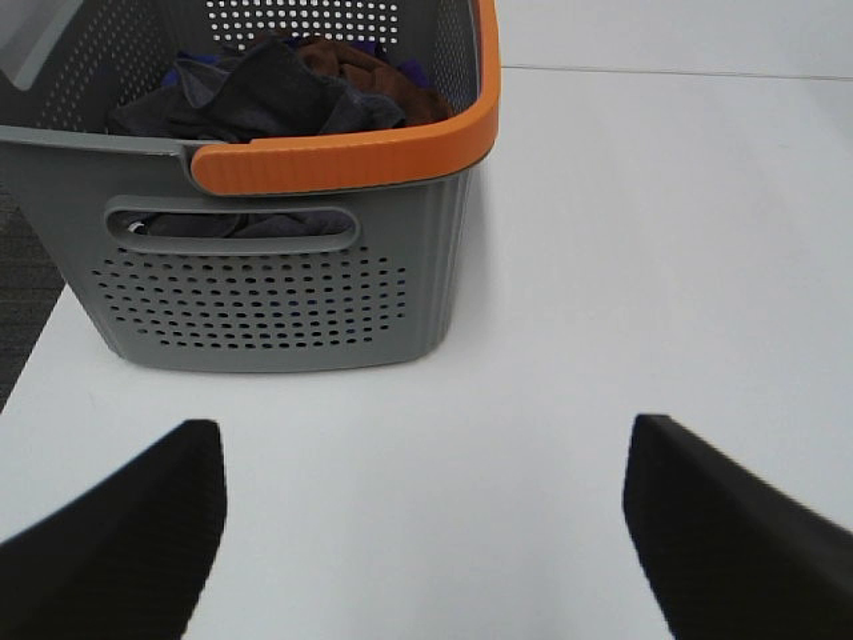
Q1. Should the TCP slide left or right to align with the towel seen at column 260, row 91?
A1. left

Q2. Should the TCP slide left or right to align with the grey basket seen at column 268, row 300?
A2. left

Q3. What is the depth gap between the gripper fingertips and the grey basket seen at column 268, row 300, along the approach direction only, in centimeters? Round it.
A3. 24

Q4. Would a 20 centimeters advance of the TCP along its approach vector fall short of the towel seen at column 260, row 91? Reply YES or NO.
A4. YES

